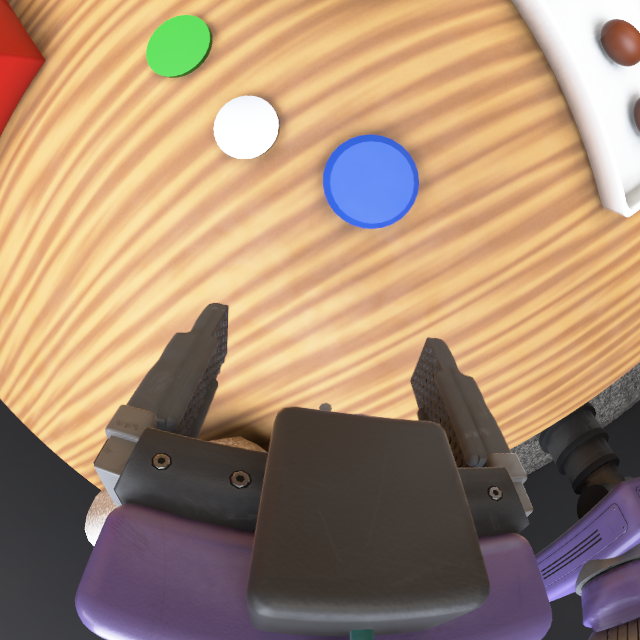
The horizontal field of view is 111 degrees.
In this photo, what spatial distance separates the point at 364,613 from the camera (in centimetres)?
2.6

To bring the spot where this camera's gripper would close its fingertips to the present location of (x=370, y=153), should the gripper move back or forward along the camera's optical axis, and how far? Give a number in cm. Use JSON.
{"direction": "forward", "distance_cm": 3.4}

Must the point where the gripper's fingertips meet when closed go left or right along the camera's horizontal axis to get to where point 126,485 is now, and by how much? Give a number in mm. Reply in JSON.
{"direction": "left", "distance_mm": 42}

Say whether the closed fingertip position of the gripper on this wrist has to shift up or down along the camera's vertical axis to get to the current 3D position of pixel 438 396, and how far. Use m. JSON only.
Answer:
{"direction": "down", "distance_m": 0.020}

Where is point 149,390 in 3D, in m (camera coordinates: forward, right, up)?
(0.090, -0.052, -0.022)

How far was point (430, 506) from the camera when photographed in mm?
40

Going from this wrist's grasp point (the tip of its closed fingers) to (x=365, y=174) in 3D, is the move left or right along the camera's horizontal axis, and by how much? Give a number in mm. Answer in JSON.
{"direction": "right", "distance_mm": 27}

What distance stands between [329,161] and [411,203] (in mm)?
62

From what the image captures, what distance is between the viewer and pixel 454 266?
0.248 meters

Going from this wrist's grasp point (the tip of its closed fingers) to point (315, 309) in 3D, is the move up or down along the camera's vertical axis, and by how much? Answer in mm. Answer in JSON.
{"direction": "up", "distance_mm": 21}

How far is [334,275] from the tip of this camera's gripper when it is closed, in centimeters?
10.9

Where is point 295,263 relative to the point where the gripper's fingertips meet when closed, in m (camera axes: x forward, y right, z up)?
(0.093, -0.022, 0.056)

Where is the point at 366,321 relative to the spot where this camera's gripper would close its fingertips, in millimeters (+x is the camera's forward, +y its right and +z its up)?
(116, 36, 11)

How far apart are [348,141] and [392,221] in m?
0.062

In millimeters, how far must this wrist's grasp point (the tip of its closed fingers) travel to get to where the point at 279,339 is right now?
132

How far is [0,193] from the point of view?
210mm

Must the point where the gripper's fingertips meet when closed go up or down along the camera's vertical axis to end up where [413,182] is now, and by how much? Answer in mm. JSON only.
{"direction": "up", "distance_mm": 104}

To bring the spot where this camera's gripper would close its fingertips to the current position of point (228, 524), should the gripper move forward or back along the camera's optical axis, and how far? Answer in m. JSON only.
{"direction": "back", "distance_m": 0.104}

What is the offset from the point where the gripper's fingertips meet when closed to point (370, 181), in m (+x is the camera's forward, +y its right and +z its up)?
(0.043, 0.030, 0.103)

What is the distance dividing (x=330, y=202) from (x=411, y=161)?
0.062m
